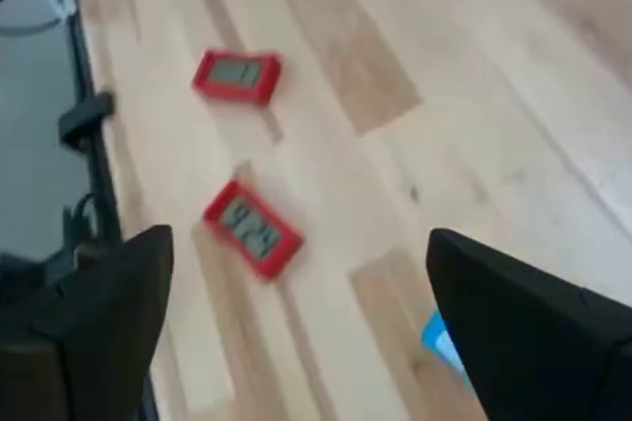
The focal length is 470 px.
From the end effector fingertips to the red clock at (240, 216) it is 193 millimeters.
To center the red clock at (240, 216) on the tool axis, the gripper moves 23 millimeters left and 80 millimeters down.
